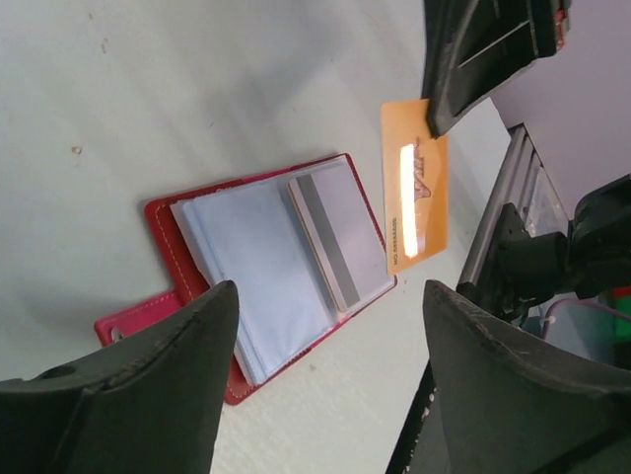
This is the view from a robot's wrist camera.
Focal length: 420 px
Looking at this photo, what's the depth of the spot at column 77, row 36? Tell me briefly.
0.200 metres from the camera.
Please tell me the depth of the spot at column 384, row 34 as seen from the camera. Answer in a sentence.
It's about 0.413 metres away.
Distance to the spot at column 296, row 287 exceeds distance to the spot at column 80, row 78 by how much? Tell me briefly.
Around 0.042 metres deeper.
How far does the camera sit from the spot at column 117, row 335? Tell me briefly.
Approximately 0.178 metres.
The spot at column 440, row 21 or the spot at column 589, row 100: which one is farther away from the camera? Tell me briefly.
The spot at column 589, row 100.
How far apart, point to point, are the spot at column 80, row 78 and the spot at column 77, row 36? Answer in a sentence.
It's about 0.022 metres.
